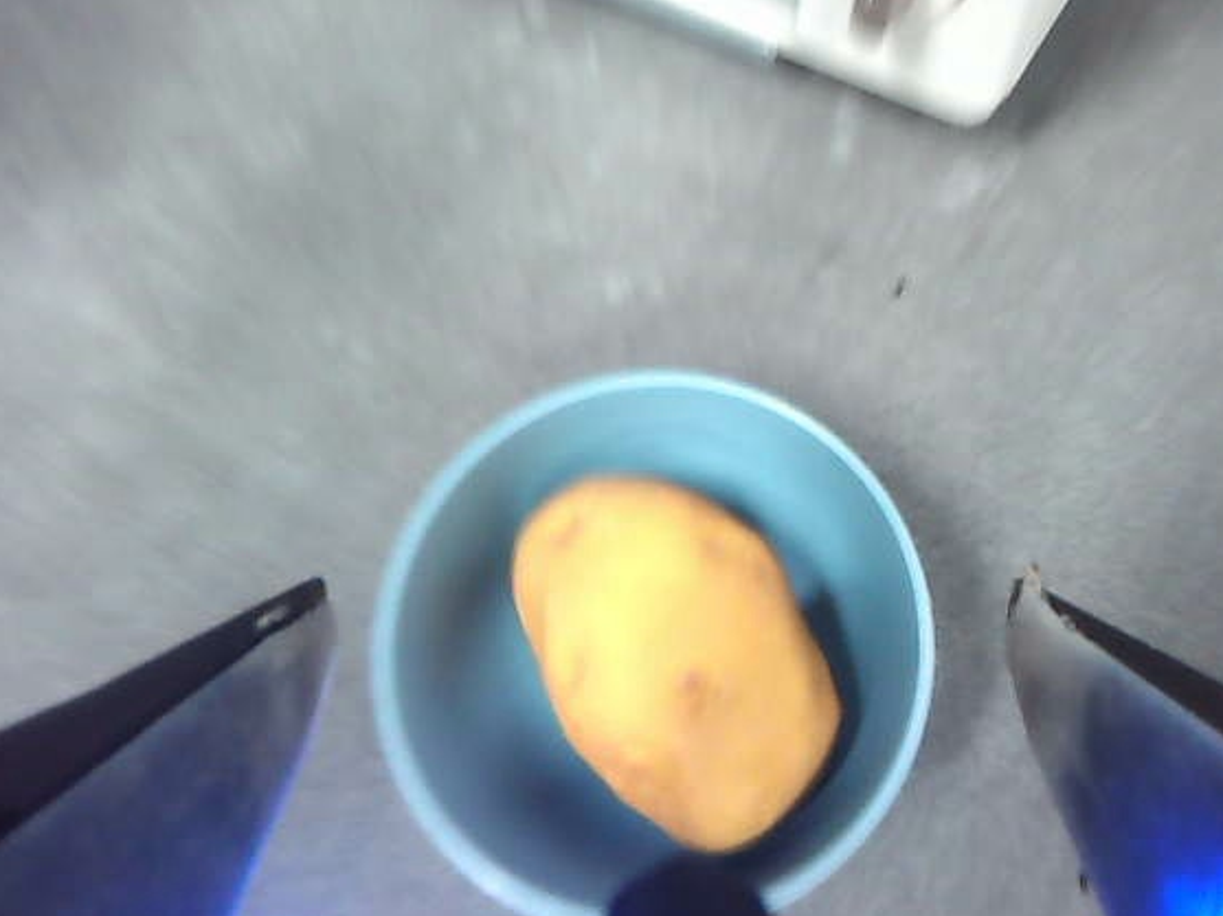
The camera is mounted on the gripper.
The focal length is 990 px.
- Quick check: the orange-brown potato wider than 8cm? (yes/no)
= No
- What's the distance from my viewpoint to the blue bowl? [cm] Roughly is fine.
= 24
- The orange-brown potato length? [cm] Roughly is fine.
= 9
